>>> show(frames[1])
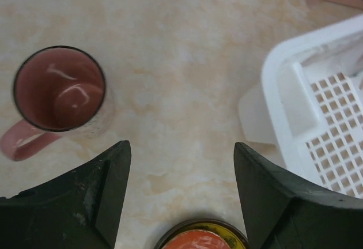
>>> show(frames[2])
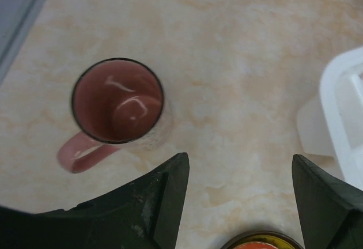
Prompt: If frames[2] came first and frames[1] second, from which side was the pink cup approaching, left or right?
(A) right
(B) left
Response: (A)

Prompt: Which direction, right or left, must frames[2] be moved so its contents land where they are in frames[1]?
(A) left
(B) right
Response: (A)

